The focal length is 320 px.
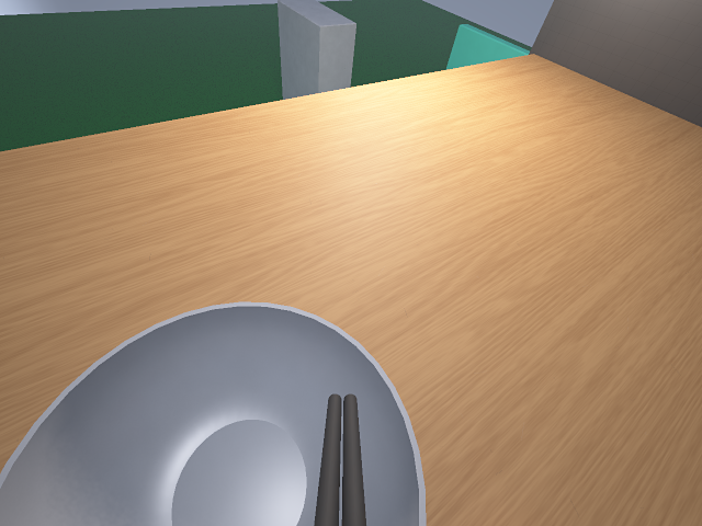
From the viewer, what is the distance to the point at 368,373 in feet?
0.619

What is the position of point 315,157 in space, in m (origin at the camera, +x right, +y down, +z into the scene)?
(-0.045, -0.133, 0.404)

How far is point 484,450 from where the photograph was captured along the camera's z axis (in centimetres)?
21.2

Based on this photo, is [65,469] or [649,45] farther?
[649,45]

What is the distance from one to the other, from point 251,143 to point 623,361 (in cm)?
44.5

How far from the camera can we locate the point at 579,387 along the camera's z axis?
247 millimetres

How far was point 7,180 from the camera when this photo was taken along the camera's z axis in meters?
0.322

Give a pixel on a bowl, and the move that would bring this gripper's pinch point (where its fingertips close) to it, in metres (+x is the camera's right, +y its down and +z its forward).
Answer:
(214, 429), offset (-0.081, 0.042, 0.067)

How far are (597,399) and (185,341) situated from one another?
0.295 meters

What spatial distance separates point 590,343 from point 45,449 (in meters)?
0.367

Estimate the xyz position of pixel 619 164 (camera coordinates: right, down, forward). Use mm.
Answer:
(394, -144, 474)

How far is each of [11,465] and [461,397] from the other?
24.3cm

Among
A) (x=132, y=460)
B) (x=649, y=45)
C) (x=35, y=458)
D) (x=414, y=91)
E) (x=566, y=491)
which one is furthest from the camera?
(x=649, y=45)

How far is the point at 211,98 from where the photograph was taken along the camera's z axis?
2286 mm

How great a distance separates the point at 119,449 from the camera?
0.176 meters

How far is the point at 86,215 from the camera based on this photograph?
0.304 metres

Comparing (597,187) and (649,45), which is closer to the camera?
(597,187)

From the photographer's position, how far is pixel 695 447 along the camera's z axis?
0.747ft
